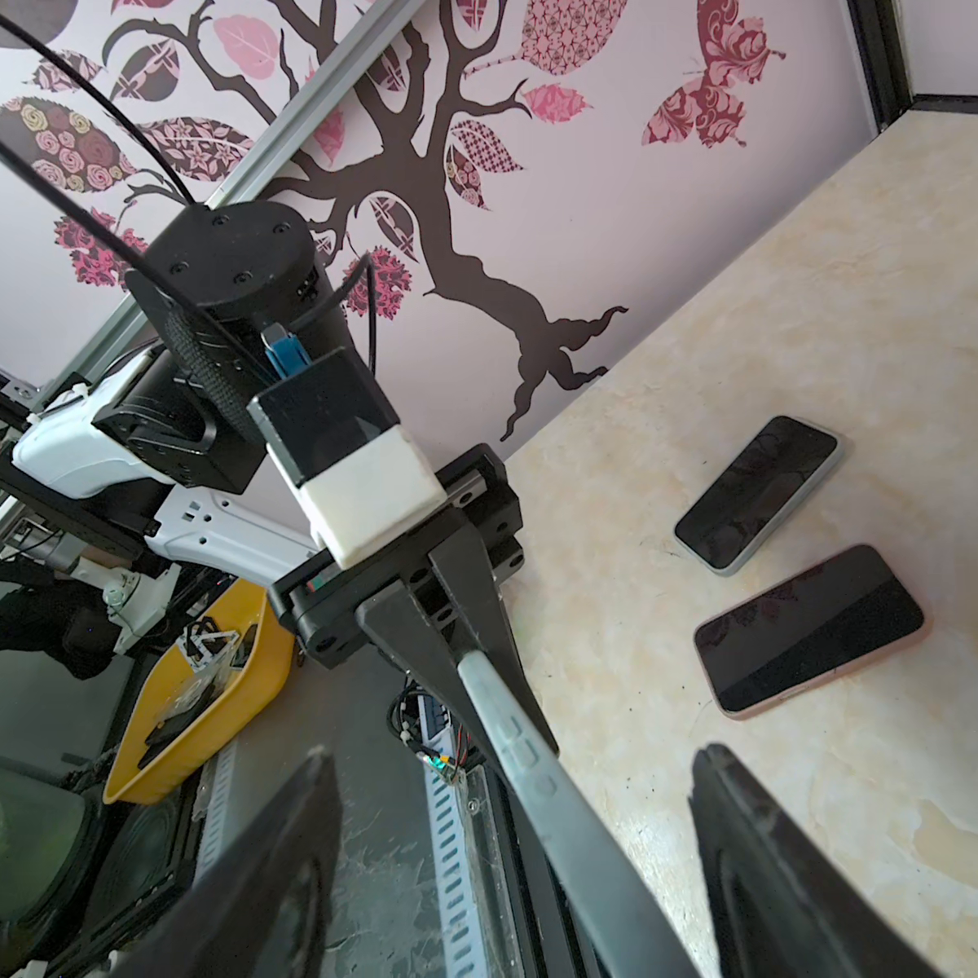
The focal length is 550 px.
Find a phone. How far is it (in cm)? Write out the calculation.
Location: (843, 613)
Edges: (707, 677), (902, 584)
Apparent span = sqrt((902 - 707)**2 + (677 - 584)**2) = 216 px
True span ~ 14.6 cm
Distance = focal length * true span / apparent span = 550 * 14.6 / 216 = 37.2 cm
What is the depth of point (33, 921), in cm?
106.8
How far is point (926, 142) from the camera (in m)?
0.612
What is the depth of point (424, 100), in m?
0.600
